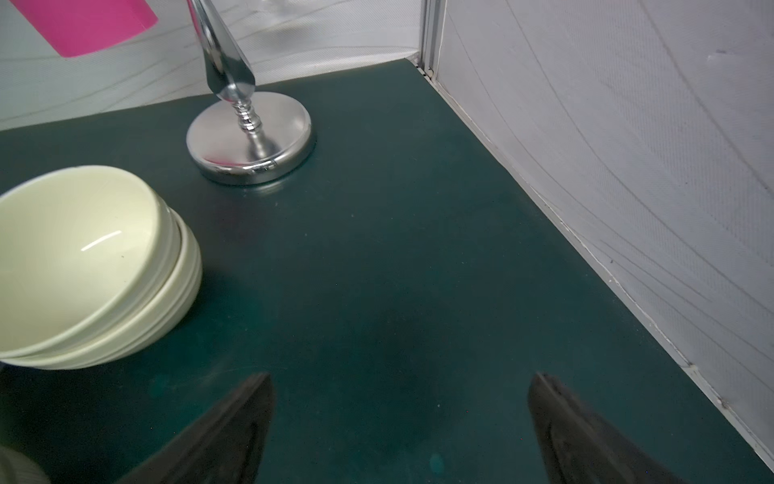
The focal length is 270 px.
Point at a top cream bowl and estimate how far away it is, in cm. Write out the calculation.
Position in the image: (90, 234)
Edges: (89, 166), (89, 338)
Apparent size = 338 - 166 = 172 px
Real size ~ 11.8 cm
Depth = focal length * real size / apparent size = 270 * 11.8 / 172 = 18.5 cm
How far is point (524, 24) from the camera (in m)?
0.312
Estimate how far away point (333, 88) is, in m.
0.459
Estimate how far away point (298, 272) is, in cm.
26.5
